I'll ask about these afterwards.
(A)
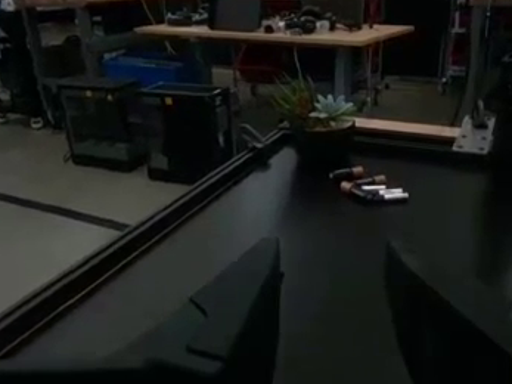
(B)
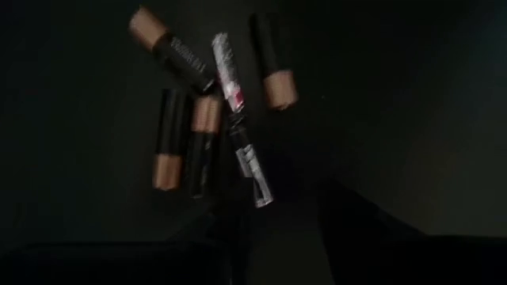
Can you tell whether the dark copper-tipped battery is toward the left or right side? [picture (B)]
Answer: Left
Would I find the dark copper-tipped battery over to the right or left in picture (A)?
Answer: Right
